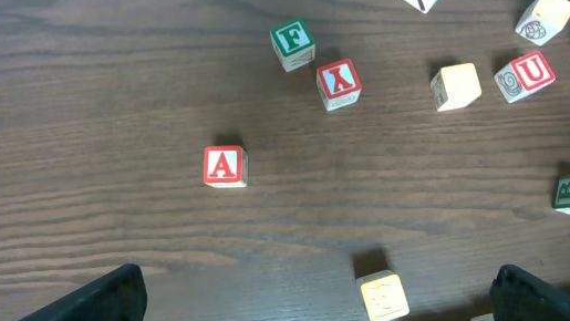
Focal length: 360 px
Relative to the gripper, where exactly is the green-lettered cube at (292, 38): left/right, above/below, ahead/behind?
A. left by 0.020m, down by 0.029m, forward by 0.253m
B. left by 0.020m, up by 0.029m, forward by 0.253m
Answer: B.
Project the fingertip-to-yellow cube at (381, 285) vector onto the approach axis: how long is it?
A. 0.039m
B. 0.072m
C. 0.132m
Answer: C.
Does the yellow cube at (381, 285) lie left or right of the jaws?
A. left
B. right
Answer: B.
